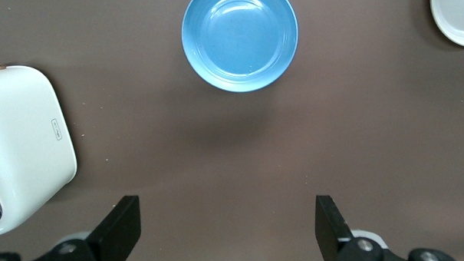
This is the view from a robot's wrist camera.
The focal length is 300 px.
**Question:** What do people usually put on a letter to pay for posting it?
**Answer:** A postage stamp

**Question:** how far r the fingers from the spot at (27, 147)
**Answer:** around 16.4 in

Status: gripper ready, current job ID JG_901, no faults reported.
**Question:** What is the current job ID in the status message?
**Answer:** JG_901

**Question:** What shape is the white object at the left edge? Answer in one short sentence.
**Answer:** It is a smooth, boxy shape with rounded corners, cut off by the edge of the photo.

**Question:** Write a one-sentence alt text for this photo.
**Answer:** An open black gripper above a brown surface with a blue round dish and white items at the edges.

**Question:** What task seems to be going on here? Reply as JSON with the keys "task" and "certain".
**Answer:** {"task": "unclear; the open gripper is over a tabletop and holds nothing", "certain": false}

